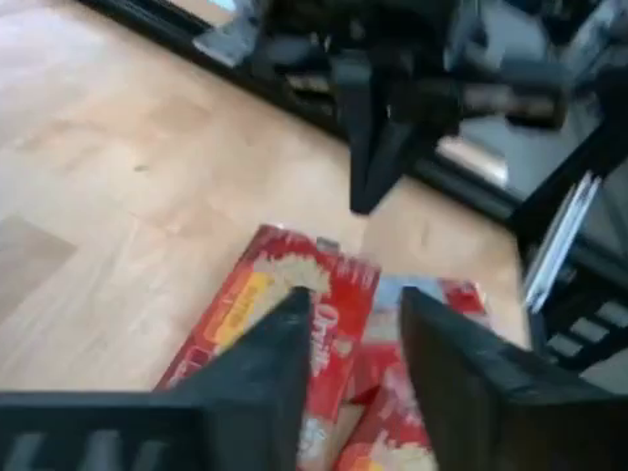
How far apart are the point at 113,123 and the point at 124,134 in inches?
0.61

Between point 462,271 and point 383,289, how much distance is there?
0.125 meters

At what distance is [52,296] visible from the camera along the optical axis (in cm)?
25.5

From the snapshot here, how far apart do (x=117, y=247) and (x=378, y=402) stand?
206 mm

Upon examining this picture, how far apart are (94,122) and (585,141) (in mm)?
476

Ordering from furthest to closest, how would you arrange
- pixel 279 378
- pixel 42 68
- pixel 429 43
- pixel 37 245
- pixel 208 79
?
pixel 208 79 > pixel 42 68 > pixel 37 245 > pixel 429 43 > pixel 279 378

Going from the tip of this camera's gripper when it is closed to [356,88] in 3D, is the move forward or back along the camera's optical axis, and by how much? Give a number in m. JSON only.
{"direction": "forward", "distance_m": 0.133}

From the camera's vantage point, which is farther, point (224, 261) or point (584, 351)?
point (584, 351)

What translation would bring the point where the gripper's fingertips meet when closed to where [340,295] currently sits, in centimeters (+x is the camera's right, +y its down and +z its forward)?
(0.7, 2.1, 18.7)

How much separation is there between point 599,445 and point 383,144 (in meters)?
0.213

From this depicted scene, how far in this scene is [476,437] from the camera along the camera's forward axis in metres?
0.066

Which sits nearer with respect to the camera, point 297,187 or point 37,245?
point 37,245

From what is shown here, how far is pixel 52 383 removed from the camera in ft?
0.735

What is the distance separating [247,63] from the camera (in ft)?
1.587

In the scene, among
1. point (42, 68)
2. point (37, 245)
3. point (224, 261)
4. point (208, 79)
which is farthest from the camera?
point (208, 79)

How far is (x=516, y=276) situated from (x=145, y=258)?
0.377 metres

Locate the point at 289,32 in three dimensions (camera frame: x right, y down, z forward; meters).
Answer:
(-0.015, -0.126, 0.263)

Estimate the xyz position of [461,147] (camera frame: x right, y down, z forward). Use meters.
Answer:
(0.209, -0.125, 0.599)

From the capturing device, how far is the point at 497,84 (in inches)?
8.79

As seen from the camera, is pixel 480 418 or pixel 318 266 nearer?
pixel 480 418

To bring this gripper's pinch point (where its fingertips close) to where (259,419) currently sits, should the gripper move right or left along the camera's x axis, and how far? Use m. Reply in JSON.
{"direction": "left", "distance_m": 0.018}

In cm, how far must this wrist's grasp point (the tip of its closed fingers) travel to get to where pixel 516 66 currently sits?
17.7

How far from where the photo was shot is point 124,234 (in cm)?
30.3

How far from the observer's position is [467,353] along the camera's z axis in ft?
0.228

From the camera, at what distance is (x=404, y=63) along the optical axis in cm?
23.8

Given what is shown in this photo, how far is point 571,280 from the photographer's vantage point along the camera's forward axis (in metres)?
0.520

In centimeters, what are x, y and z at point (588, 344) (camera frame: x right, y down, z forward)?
(37.4, 14.9, 56.6)
